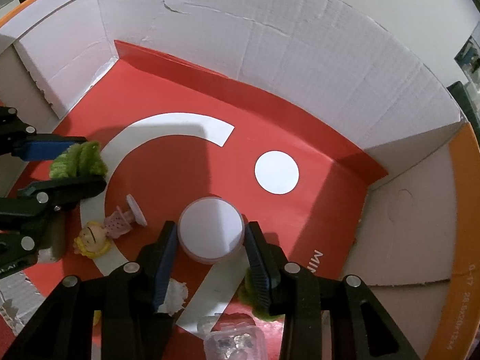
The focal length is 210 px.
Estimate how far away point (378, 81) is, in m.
0.083
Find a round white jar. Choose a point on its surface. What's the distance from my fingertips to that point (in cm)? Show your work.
Where the fingertips would meet: at (211, 232), depth ≈ 12.9 cm
Round white jar: at (210, 233), depth ≈ 10.8 cm
Ahead = object depth − fingertip depth = 10.8 − 12.9 = -2.1 cm
Right of the fingertips ≈ 0.0 cm
Down from the fingertips ≈ -0.5 cm
Straight-line distance = √(ahead² + right² + down²) = √((-2.1)² + 0.0² + (-0.5)²) = 2.2 cm
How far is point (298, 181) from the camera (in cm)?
13.4
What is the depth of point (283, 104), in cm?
13.6
